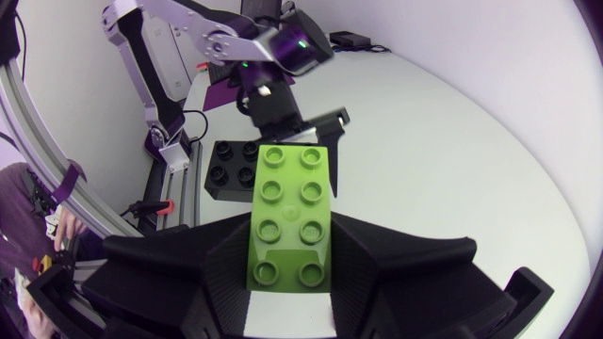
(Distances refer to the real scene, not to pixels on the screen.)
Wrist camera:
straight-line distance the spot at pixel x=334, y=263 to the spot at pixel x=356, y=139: 43 centimeters.
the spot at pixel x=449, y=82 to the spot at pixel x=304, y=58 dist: 73 centimeters.
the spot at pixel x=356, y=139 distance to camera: 48 centimeters.
